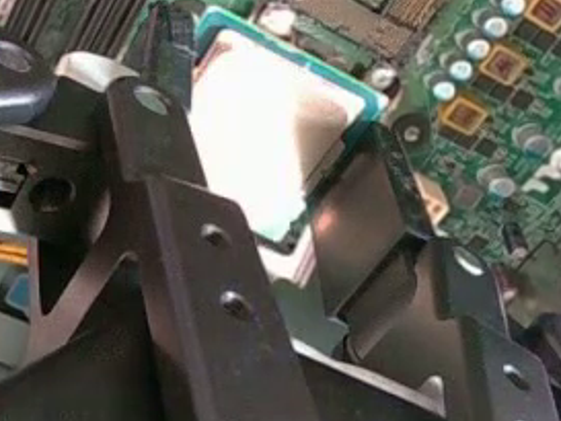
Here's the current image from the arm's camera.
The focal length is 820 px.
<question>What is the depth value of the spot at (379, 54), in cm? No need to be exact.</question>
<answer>23 cm</answer>
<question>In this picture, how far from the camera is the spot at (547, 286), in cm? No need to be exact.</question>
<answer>27 cm</answer>
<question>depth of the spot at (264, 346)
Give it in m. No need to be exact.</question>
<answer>0.08 m</answer>
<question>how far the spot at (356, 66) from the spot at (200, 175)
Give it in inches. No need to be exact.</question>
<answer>5 in</answer>
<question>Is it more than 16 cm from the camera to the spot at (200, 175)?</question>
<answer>No</answer>
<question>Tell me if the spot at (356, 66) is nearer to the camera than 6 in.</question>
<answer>No</answer>
